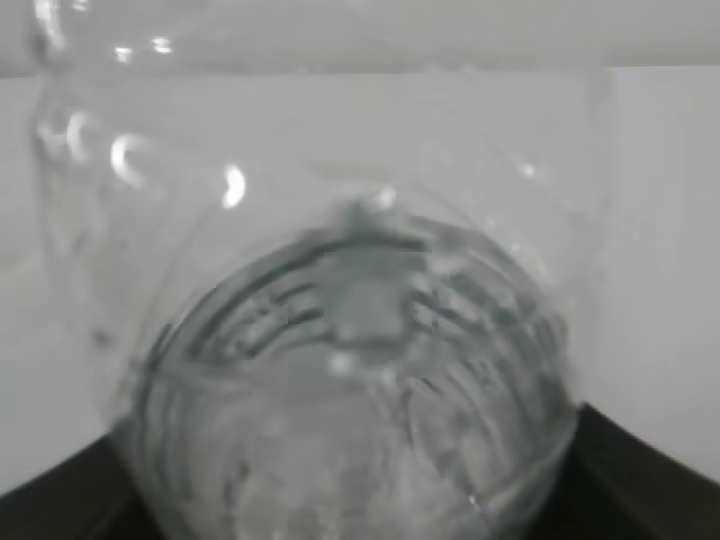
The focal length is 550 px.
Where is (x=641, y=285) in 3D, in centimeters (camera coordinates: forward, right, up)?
(18.5, 9.3, -1.2)

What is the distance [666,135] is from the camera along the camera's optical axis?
256 millimetres

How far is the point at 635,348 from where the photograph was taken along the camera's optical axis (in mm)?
165

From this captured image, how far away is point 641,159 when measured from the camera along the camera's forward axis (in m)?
0.246

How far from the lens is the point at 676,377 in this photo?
0.507 feet

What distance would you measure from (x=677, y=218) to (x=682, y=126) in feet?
0.251

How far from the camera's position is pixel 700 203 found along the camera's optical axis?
0.697 feet

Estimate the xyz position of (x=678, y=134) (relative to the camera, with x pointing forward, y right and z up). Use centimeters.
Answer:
(25.5, 14.5, 5.3)

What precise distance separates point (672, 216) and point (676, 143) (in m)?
0.059

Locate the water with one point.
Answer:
(350, 449)

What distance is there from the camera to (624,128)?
0.884 feet

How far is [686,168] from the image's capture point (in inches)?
9.16

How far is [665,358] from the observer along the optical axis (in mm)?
160

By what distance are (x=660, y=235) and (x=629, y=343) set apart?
0.184 ft
